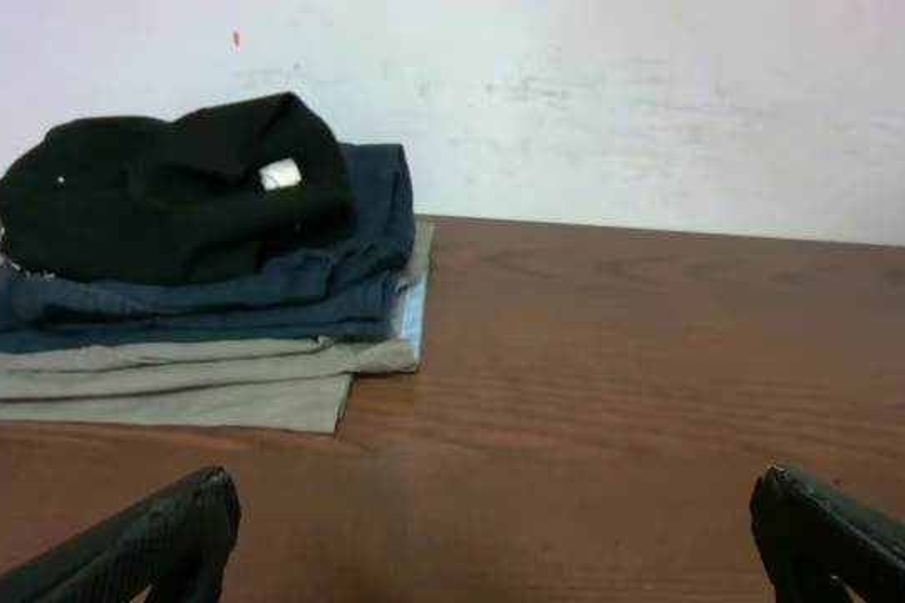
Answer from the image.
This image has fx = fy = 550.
Which direction in the camera image, left or right, would you advise sending the gripper so it ends up nearer the white tag seen at [280, 175]?
left
Sideways bump of the white tag seen at [280, 175] with the gripper: leading edge is right or left, camera view?
left
If a marble started at the cloth seen at [134, 203] and rolled straight toward the right edge of the photo, would it cross the photo's centre line?
yes
